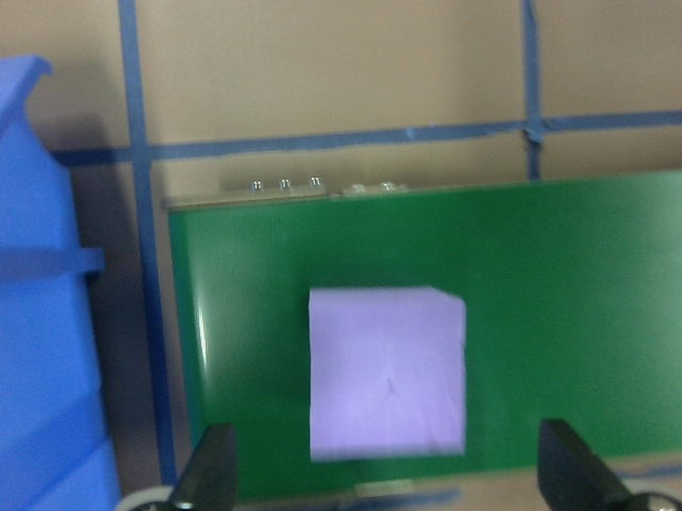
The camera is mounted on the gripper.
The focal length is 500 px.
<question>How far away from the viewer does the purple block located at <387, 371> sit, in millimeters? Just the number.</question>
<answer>228</answer>
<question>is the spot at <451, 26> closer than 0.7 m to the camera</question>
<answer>yes</answer>
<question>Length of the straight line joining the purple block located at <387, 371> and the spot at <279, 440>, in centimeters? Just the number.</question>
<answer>6.5</answer>
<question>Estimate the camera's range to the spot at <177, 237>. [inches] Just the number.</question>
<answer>9.3</answer>
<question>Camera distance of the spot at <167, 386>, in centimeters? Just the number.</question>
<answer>31.4</answer>
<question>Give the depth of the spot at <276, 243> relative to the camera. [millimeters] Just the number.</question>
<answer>238</answer>
